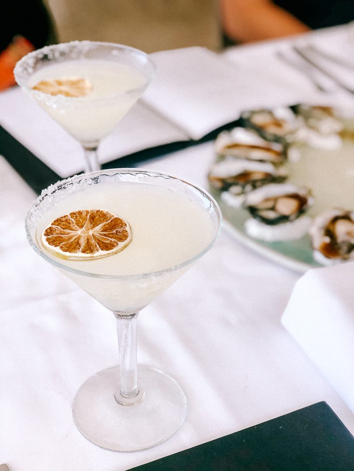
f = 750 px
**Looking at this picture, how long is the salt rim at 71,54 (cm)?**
The span of the salt rim at 71,54 along its longest direction is 11.3 centimeters.

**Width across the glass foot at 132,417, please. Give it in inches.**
The span of the glass foot at 132,417 from edge to edge is 2.9 inches.

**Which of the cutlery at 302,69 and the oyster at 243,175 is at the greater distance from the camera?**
Of the cutlery at 302,69 and the oyster at 243,175, the more remote from the camera is the cutlery.

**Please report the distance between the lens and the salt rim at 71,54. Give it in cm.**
In this image, the depth of the salt rim at 71,54 is roughly 63.6 centimeters.

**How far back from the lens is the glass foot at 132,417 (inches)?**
The glass foot at 132,417 lies at roughly 19.3 inches from the camera.

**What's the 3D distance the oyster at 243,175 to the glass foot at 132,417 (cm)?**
Straight-line distance, the oyster at 243,175 to the glass foot at 132,417: 22.8 centimeters.

